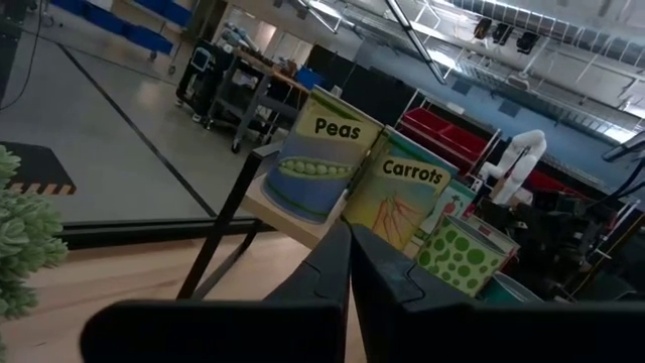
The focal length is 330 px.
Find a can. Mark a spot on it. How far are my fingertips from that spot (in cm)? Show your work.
Where the fingertips would meet: pixel (354, 241), depth ≈ 11.0 cm
Can: pixel (335, 131), depth ≈ 25.8 cm
Forward = object depth - fingertip depth = 25.8 - 11.0 = 14.8 cm
Right of the fingertips ≈ -0.2 cm
Down from the fingertips ≈ -6.1 cm
Distance = √(forward² + right² + down²) = √(14.8² + (-0.2)² + (-6.1)²) = 16.0 cm
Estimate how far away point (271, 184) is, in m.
0.270
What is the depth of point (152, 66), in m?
4.572
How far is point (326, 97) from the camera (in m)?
0.252
